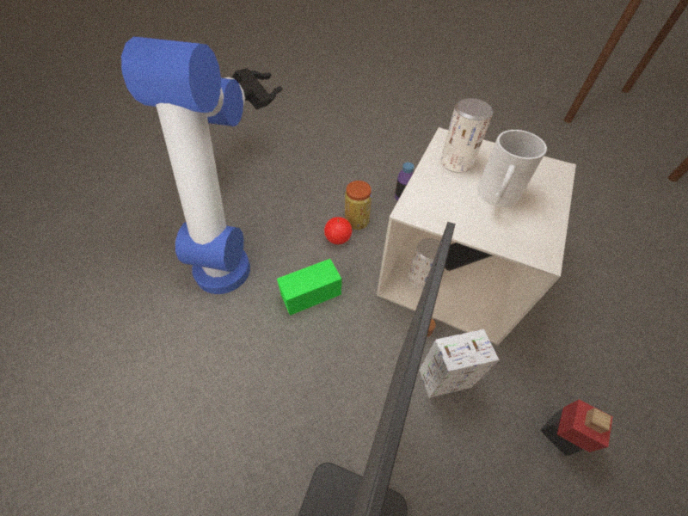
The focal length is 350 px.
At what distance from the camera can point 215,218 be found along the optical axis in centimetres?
72.9

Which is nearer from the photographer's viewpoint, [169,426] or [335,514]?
[335,514]

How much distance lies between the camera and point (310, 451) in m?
0.654

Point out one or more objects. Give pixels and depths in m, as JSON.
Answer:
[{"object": "box", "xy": [457, 362], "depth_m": 0.595}, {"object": "mug", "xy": [510, 168], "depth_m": 0.571}, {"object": "bottle", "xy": [403, 179], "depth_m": 0.977}, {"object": "jar", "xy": [358, 204], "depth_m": 0.891}]

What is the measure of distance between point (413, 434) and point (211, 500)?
1.221 ft

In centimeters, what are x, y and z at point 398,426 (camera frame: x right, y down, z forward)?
(3.6, 11.1, 23.3)

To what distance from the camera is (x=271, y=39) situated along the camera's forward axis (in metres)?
1.681

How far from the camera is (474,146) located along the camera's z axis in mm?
653

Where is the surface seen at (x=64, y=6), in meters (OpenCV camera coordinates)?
(-1.488, -1.342, 1.892)

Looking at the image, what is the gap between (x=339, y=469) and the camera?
62.8cm

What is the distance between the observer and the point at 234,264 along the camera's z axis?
2.659 feet

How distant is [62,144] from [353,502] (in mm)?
1380

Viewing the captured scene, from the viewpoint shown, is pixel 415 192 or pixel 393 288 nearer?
pixel 415 192

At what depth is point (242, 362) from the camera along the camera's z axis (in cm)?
75.2

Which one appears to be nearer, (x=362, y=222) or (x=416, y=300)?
(x=416, y=300)

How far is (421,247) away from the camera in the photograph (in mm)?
780

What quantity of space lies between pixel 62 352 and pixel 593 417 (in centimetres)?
102.5

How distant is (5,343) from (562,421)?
1137 mm
